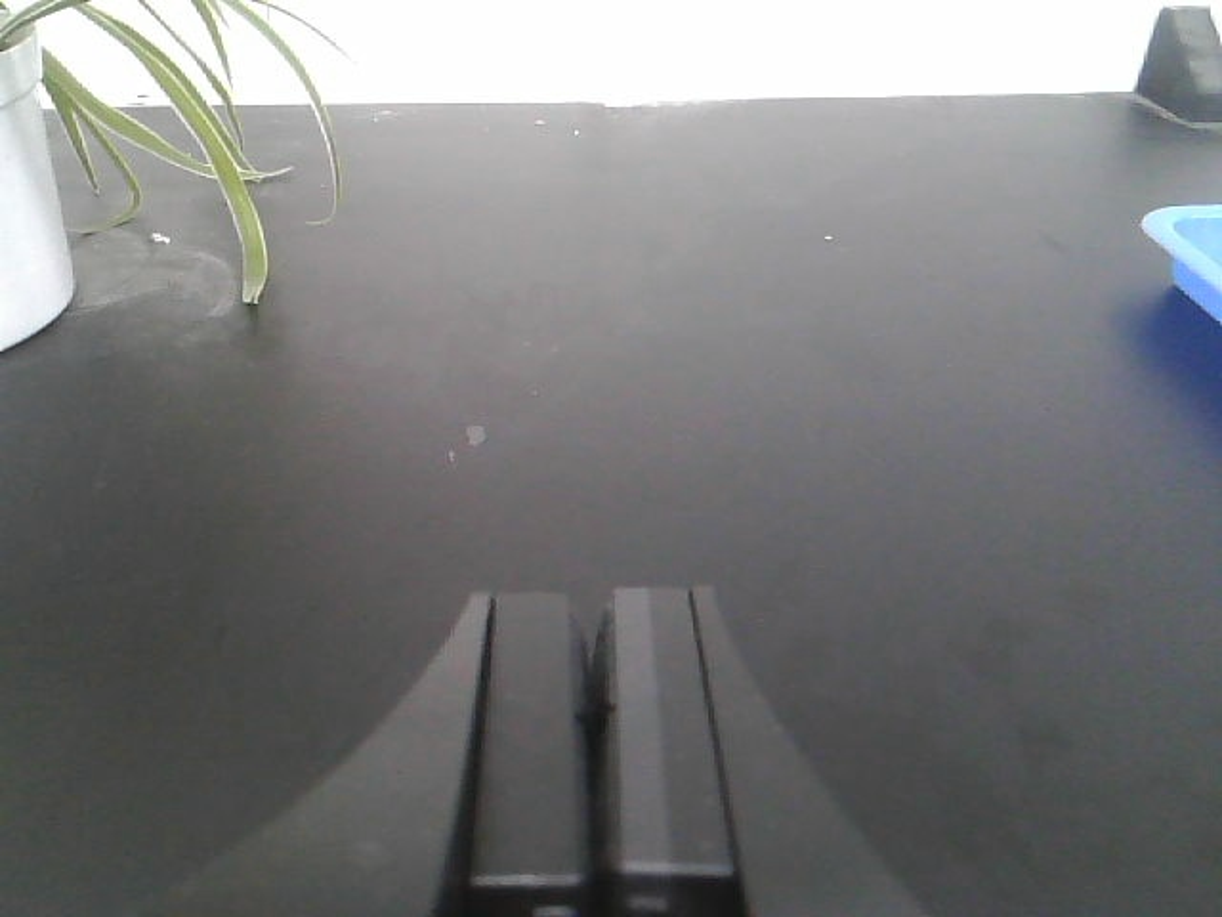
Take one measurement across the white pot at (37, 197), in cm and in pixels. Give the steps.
Actual size: about 13.5 cm
Edge pixels: (37, 41), (37, 329)
Size in the image = 329 - 41 = 288 px
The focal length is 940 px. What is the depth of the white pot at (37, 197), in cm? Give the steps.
Depth = focal length * actual size / size in the image = 940 * 13.5 / 288 = 44.1 cm
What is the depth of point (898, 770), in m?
0.26
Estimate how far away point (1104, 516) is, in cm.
34.9
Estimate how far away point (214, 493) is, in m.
0.37
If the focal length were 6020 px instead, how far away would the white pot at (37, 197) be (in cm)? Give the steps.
Depth = focal length * actual size / size in the image = 6020 * 13.5 / 288 = 282.2 cm
